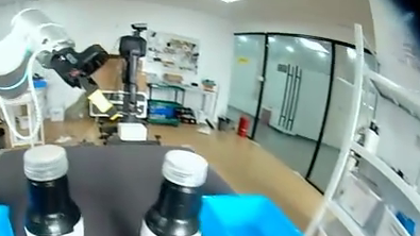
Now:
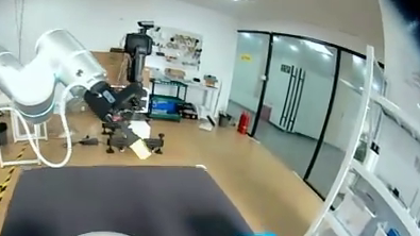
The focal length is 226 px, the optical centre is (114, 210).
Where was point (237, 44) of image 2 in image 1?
[234, 47]
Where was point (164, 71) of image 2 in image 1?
[161, 77]
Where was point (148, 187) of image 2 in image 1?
[126, 161]
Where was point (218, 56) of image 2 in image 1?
[215, 60]
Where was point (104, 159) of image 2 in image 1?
hidden
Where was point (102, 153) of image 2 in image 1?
hidden
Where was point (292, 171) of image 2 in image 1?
[294, 171]
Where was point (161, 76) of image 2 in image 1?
[158, 81]
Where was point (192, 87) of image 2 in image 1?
[190, 92]
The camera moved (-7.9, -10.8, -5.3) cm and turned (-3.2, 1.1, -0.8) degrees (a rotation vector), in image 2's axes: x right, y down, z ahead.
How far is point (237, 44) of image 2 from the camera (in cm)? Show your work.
Match in image 1: (234, 47)
Lens distortion: too large to triangulate
Estimated depth ≈ 330.2 cm
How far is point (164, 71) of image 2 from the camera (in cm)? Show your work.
Match in image 1: (161, 77)
Lens distortion: too large to triangulate
Estimated depth ≈ 368.6 cm
